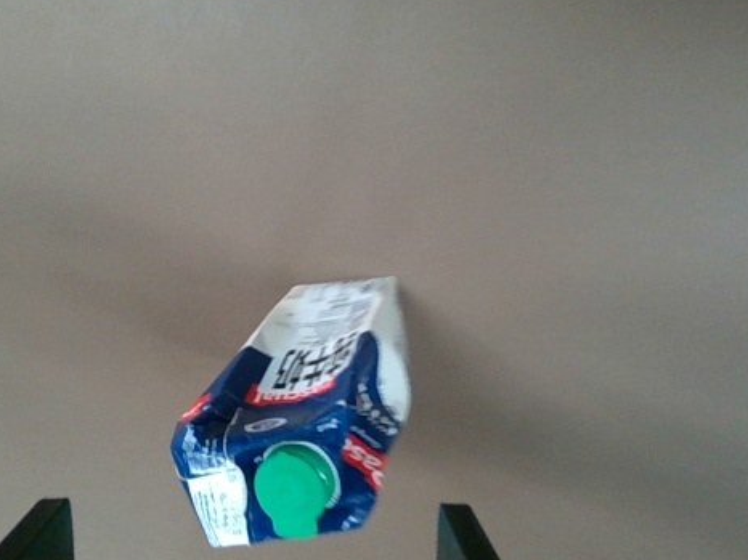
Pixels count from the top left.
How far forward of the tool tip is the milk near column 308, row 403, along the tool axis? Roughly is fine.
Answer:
10 cm
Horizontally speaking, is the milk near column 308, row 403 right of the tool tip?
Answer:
yep
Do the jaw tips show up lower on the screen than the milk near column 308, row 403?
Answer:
yep
